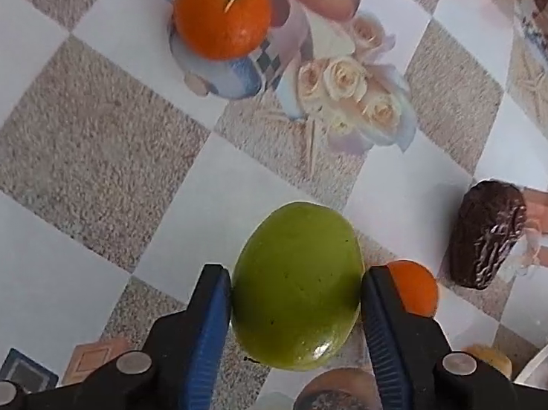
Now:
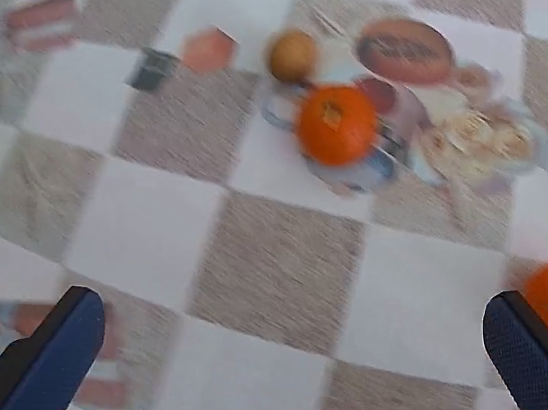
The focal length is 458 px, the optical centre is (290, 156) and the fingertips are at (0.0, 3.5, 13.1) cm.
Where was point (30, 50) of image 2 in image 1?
out of view
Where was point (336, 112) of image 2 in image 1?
out of view
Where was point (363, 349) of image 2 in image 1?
[168, 273]
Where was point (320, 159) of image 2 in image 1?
[190, 42]
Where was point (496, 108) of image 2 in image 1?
[379, 72]
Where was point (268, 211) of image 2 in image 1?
[108, 78]
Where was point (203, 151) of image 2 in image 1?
out of view
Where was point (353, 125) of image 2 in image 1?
[246, 19]
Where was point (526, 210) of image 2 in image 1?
[367, 182]
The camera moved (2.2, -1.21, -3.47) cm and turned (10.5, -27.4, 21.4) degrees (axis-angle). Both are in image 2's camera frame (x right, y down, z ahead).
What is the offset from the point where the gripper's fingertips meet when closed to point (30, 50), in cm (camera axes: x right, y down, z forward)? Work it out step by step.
Match in image 1: out of view, so can't triangulate
Depth ≈ 25.8 cm
Right of the camera ≈ -16.9 cm
Down from the camera ≈ -6.9 cm
Offset = (right, down, depth) - fingertips = (-16.9, -6.9, 25.8) - (0.0, 3.5, 13.1) = (-16.9, -10.4, 12.7) cm
Is that point where the fingertips would close? no
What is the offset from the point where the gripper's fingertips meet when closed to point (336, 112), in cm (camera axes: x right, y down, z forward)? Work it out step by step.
Match in image 1: out of view, so can't triangulate
Depth ≈ 19.4 cm
Right of the camera = (x - centre x) * depth / focal length = (336 - 290) * 19.4 / 458 = 1.9 cm
Down from the camera = (y - centre y) * depth / focal length = (112 - 156) * 19.4 / 458 = -1.9 cm
Offset = (right, down, depth) - fingertips = (1.9, -1.9, 19.4) - (0.0, 3.5, 13.1) = (1.9, -5.4, 6.3) cm
Is that point where the fingertips would close? no
